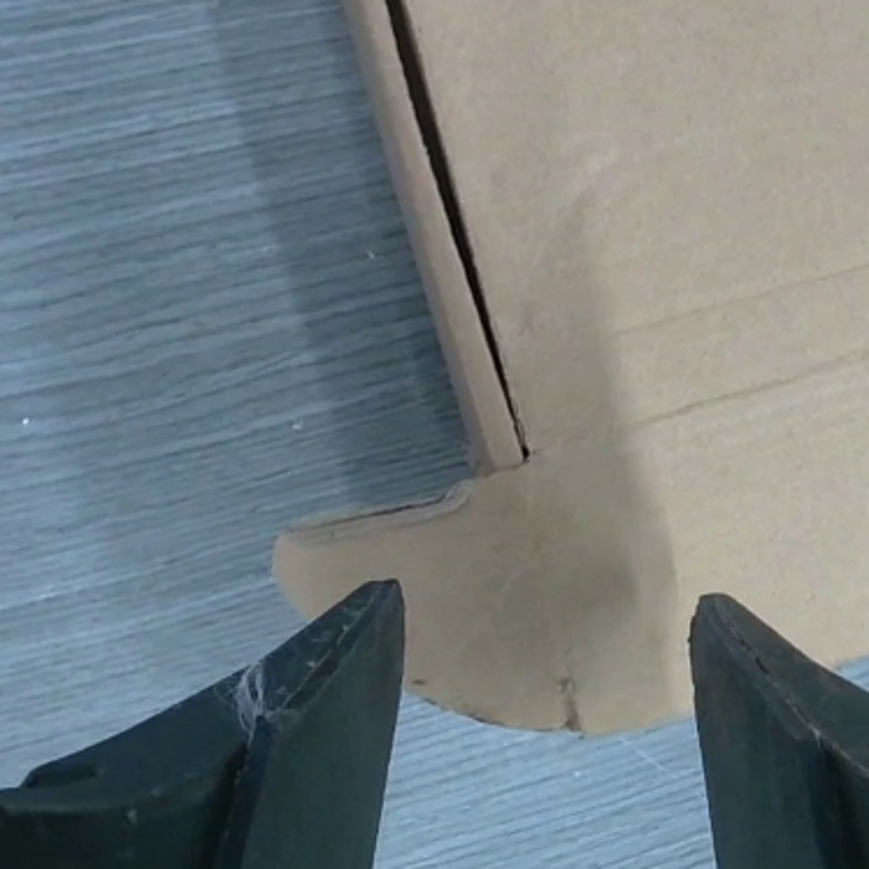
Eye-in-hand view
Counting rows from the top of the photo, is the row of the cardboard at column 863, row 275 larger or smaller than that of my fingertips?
smaller
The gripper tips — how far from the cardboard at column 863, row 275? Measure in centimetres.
9.0 cm
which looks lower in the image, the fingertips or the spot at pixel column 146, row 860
the spot at pixel column 146, row 860
